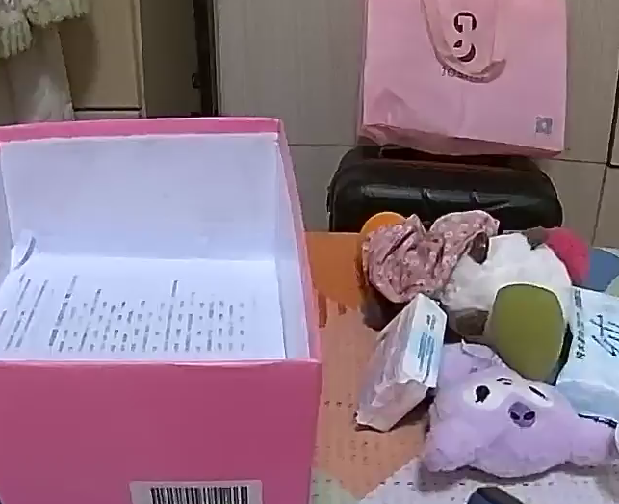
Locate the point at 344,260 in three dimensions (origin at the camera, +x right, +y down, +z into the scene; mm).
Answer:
(26, 6, 532)

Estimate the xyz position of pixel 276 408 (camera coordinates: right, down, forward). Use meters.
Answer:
(-0.011, 0.051, 0.234)

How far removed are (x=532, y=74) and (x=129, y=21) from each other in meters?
0.707

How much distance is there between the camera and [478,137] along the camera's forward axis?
1036 millimetres

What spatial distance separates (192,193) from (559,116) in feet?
2.362

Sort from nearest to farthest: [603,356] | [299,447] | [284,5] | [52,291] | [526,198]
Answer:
[299,447] → [603,356] → [52,291] → [526,198] → [284,5]

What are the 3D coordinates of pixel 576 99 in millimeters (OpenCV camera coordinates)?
(460, -266, 1161)

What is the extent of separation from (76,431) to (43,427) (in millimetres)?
12

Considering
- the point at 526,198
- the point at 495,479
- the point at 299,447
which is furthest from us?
the point at 526,198

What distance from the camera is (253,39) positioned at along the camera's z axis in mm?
1140

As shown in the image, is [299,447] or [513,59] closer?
[299,447]

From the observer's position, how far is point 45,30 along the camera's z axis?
46.49 inches

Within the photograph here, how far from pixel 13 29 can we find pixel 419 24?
0.626 meters

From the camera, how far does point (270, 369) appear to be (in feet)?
0.748

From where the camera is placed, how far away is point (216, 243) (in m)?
0.507

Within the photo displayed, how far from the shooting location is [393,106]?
3.420 ft

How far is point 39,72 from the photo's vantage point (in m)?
1.203

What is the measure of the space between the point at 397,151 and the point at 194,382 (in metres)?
0.937

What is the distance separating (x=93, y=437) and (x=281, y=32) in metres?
0.994

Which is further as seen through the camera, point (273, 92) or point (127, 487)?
point (273, 92)

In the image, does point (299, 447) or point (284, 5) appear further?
point (284, 5)

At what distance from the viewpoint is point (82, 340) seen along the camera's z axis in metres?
0.419

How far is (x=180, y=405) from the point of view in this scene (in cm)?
23.1
